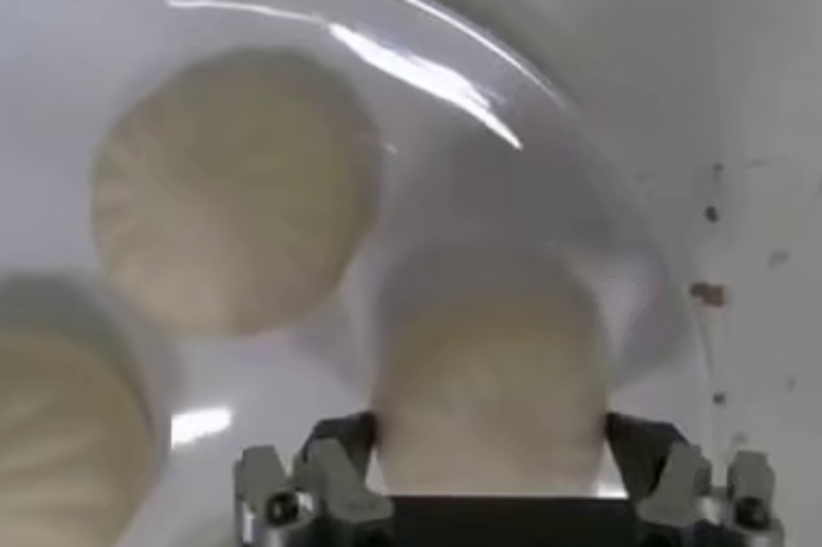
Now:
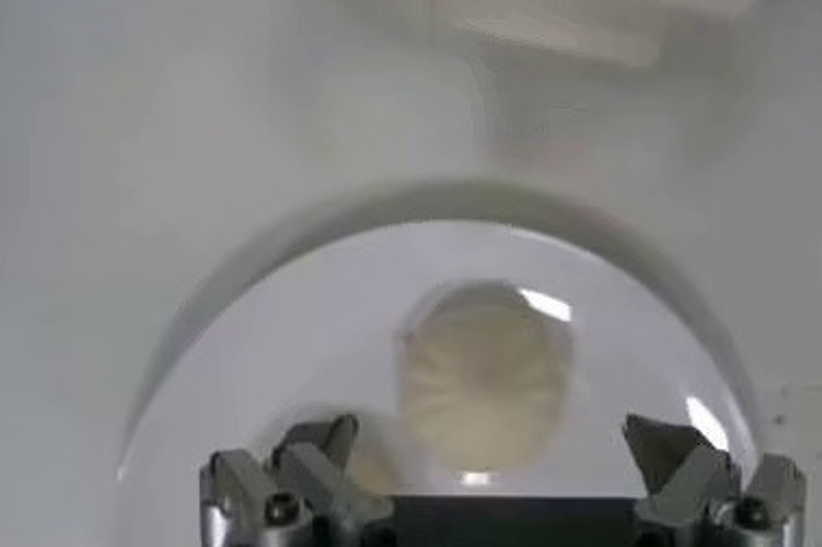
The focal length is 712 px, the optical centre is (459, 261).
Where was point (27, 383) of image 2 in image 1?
out of view
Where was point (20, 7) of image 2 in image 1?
out of view
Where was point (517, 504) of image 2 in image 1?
on the gripper
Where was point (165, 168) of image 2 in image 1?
out of view
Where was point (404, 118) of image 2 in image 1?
out of view
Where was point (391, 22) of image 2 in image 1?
out of view
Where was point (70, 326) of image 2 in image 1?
out of view
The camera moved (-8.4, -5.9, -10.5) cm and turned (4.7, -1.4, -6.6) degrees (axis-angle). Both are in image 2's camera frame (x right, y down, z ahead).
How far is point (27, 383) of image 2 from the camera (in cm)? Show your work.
Same point in image 1: out of view, so can't triangulate
Depth ≈ 31.6 cm
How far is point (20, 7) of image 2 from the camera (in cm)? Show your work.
Same point in image 1: out of view, so can't triangulate
Depth ≈ 32.5 cm
